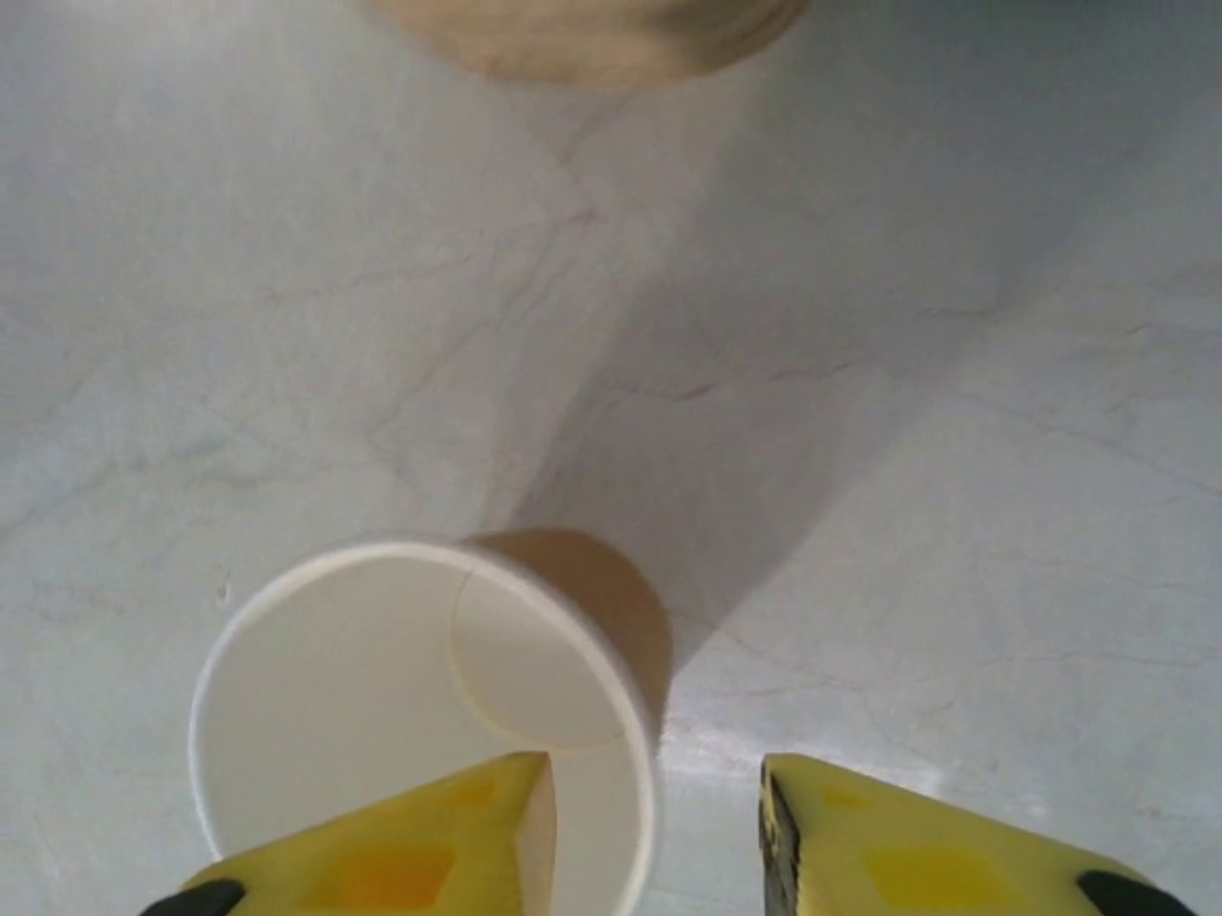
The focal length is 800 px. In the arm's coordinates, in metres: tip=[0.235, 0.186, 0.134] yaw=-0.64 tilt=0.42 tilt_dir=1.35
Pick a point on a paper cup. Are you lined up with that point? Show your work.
Paper cup: pixel (482, 633)
Spot straight below the gripper: (735, 585)
Gap right in the picture ≈ -0.073 m
Gap up in the picture ≈ -0.016 m
Picture right, in the arm's axes = (cos(yaw), sin(yaw)) = (cos(-0.64), sin(-0.64)) = (0.802, -0.597)
Picture up, in the arm's axes = (-sin(yaw), cos(yaw)) = (0.597, 0.802)
Move = gap right × picture right + gap up × picture up = -0.073 × (0.802, -0.597) + (-0.016) × (0.597, 0.802) = (-0.068, 0.031) m
Goal = tip + move = (0.235, 0.186) + (-0.068, 0.031) = (0.167, 0.217) m
Distance to move = √((-0.068)² + 0.031²) = 0.075 m
Lined up (within 0.02 m)? 0.075 ≥ 0.02, so no
